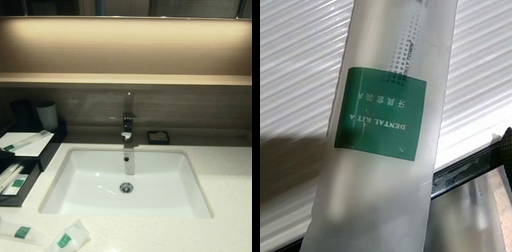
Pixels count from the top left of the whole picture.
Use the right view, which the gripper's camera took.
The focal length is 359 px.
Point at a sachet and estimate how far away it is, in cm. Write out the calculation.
Pixel: (382, 113)
Edges: (327, 137), (435, 154)
Span in the image = sqrt((435 - 327)**2 + (154 - 137)**2) = 109 px
Physical span ~ 3.7 cm
Distance from the camera = focal length * physical span / span in the image = 359 * 3.7 / 109 = 12.2 cm
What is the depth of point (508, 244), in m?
0.168
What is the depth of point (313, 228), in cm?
12.1
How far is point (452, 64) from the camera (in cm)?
13.4
